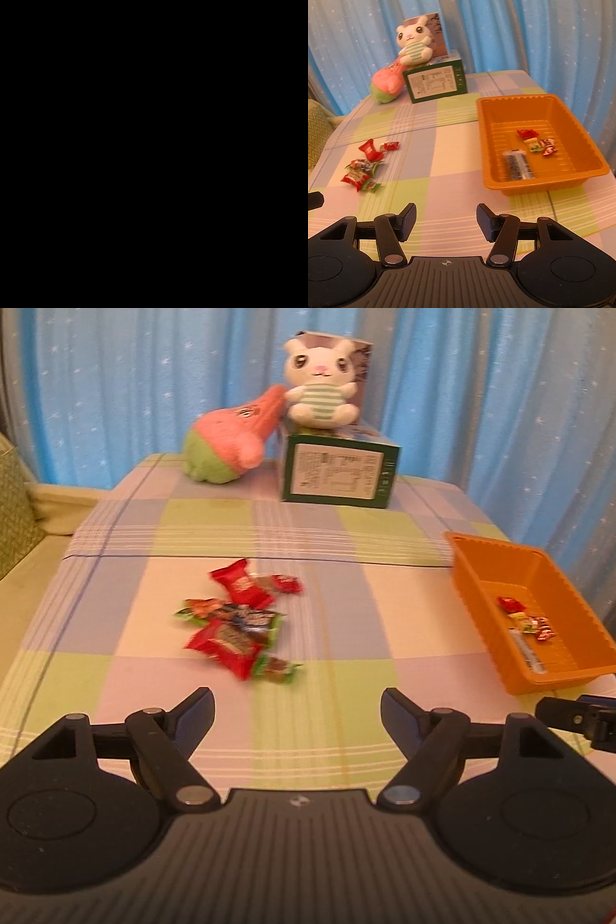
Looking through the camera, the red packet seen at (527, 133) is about 38.3 cm away.
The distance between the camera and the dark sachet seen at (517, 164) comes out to 31.7 cm.
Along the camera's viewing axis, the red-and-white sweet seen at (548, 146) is 34.5 cm out.
